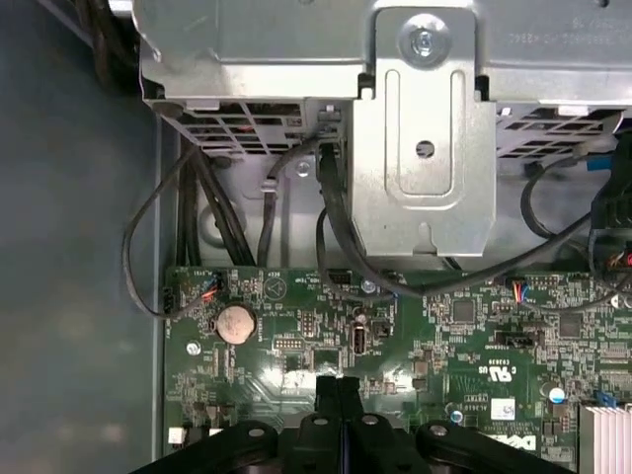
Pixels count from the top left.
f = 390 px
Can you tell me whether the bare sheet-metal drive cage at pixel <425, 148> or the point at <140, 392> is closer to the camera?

The bare sheet-metal drive cage at pixel <425, 148>

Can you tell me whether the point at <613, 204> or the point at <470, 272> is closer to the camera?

The point at <613, 204>

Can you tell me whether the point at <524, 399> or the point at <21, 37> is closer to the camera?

The point at <21, 37>

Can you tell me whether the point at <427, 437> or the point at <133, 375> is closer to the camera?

The point at <427, 437>

